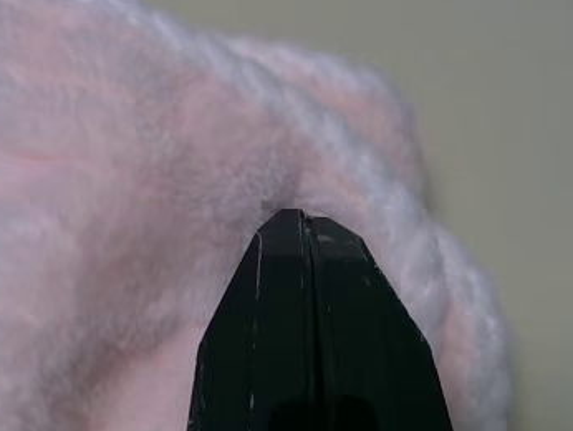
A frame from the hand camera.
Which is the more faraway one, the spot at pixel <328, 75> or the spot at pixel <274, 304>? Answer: The spot at pixel <328, 75>.
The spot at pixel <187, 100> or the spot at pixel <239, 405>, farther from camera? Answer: The spot at pixel <187, 100>.
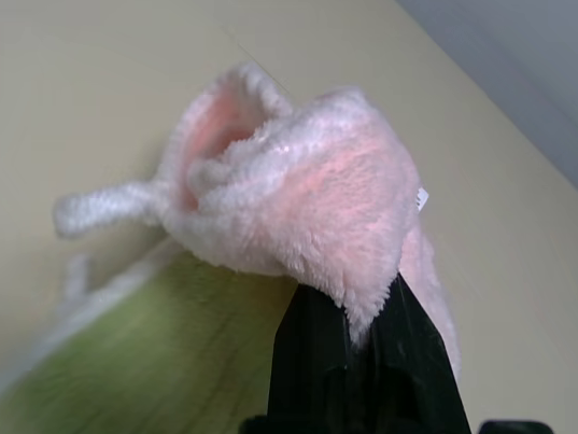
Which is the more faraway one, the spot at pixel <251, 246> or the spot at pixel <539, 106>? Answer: The spot at pixel <539, 106>.
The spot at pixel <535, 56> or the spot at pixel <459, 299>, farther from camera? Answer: The spot at pixel <535, 56>.
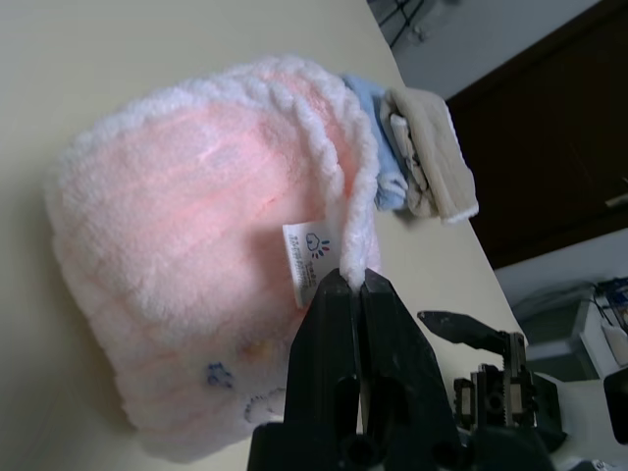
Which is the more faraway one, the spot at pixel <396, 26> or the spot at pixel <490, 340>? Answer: The spot at pixel <396, 26>.
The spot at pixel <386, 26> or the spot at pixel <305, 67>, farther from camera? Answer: The spot at pixel <386, 26>.
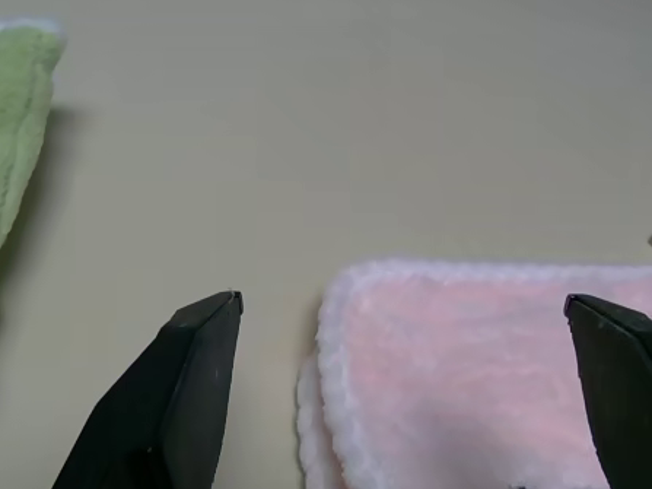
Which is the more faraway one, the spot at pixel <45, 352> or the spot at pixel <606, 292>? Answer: The spot at pixel <606, 292>.
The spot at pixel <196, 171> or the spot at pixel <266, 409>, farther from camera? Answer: The spot at pixel <196, 171>.
